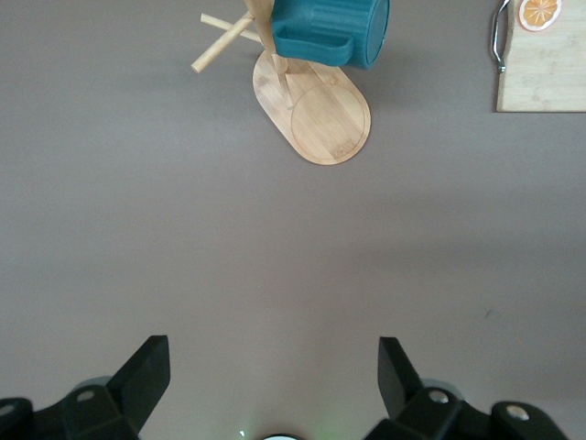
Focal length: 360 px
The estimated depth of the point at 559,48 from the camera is 21.2 inches.
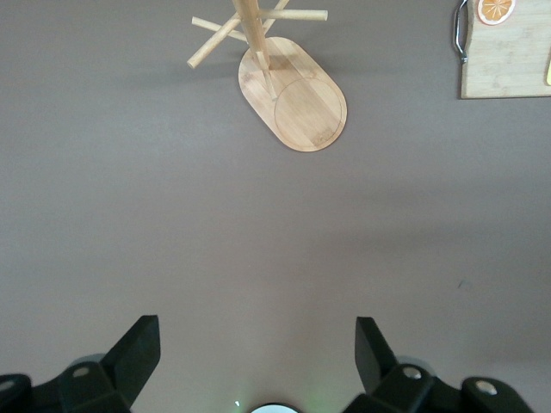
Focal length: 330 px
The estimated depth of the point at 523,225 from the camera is 24.8 inches.
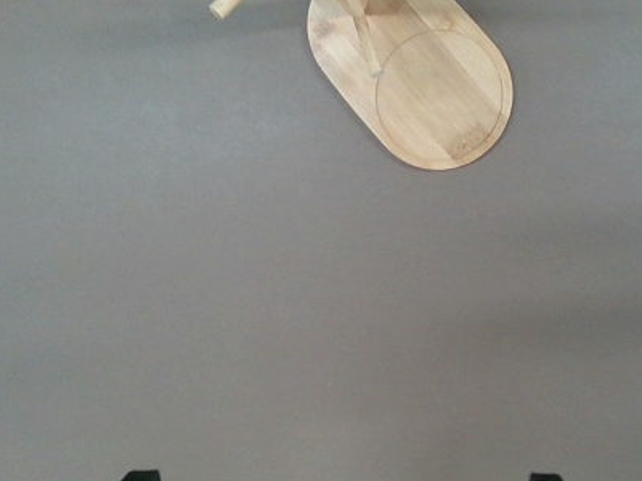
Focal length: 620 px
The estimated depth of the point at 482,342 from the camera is 24.4 inches.
